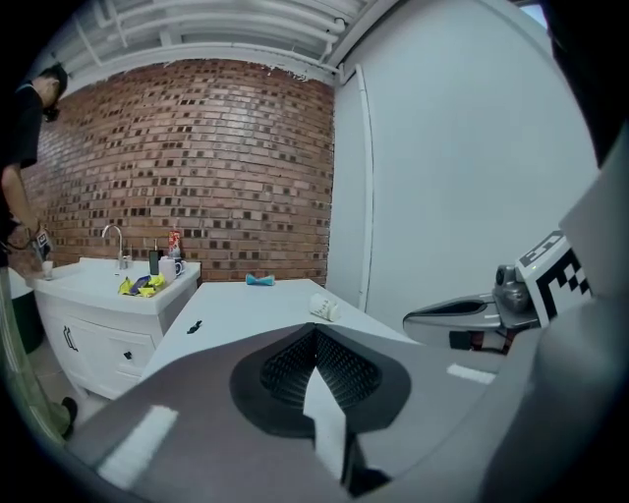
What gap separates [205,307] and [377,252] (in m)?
0.733

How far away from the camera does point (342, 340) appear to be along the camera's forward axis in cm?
7.6

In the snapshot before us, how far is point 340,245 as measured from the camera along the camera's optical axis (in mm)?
935

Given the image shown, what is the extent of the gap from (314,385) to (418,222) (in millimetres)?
593

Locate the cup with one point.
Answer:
[325,308]

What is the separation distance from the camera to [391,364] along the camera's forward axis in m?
0.051

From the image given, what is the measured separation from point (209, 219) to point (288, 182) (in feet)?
1.747

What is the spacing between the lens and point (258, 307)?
482 millimetres

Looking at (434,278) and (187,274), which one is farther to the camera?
(187,274)

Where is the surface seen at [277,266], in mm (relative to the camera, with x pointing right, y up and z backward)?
(-235, -101, -929)

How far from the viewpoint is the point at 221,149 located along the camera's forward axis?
707mm

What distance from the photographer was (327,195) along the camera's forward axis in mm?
1031

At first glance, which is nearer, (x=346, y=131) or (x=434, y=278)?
(x=434, y=278)

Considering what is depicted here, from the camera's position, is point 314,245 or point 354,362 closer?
point 354,362

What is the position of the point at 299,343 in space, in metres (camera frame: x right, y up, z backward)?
(-0.009, -0.054, -0.079)

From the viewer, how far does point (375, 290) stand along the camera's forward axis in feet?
2.201

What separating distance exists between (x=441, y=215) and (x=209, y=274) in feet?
3.723

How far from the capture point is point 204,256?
742 millimetres
